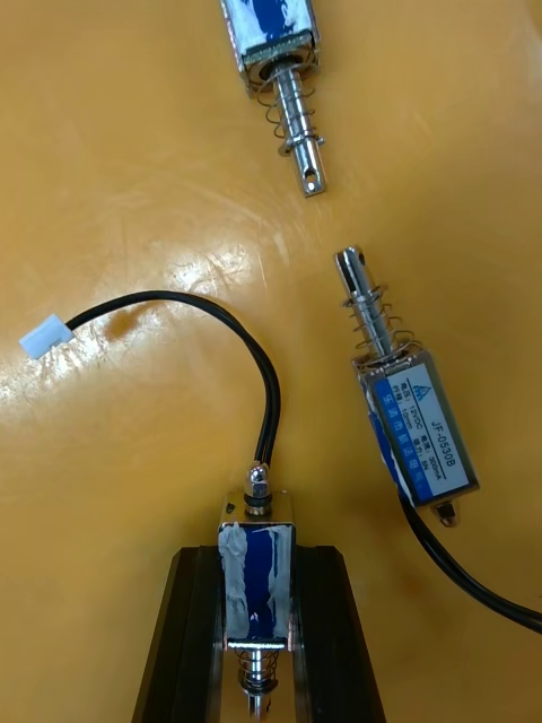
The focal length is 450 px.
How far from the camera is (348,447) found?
100 mm

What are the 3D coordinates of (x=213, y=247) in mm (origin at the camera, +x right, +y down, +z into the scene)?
(-10, -22, 96)

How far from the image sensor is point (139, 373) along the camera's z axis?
101 millimetres

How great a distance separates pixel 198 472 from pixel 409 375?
5.3 cm

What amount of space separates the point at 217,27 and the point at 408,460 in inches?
3.74

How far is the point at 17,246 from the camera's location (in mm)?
99

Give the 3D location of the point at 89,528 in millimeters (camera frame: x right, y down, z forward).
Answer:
(-41, 43, 107)

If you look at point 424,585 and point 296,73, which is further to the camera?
point 424,585

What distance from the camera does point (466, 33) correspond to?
87mm

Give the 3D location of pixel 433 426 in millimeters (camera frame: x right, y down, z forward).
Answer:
(32, 14, 83)

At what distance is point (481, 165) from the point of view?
9.0 cm

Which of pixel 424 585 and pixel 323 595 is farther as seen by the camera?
pixel 424 585

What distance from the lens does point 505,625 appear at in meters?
0.104

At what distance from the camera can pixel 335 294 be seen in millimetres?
96

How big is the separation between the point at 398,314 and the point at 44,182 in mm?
82

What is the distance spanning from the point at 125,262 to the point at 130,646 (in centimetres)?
9.5

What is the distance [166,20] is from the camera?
0.091 m

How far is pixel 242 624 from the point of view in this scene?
0.296 feet

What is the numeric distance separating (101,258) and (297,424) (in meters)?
0.057

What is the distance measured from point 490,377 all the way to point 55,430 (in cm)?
9.9
